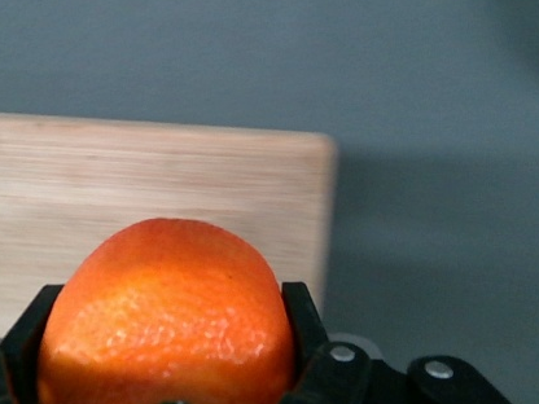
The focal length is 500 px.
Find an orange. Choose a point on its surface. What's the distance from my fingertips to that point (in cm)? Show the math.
Where the fingertips would meet: at (175, 326), depth ≈ 16.4 cm
Orange: at (167, 341), depth ≈ 11.4 cm
Ahead = object depth − fingertip depth = 11.4 − 16.4 = -5.0 cm
Right of the fingertips ≈ 0.1 cm
Down from the fingertips ≈ -1.6 cm
Distance = √(ahead² + right² + down²) = √((-5.0)² + 0.1² + (-1.6)²) = 5.3 cm
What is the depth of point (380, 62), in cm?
22.4
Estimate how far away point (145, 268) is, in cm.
12.4
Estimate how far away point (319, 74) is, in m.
0.225
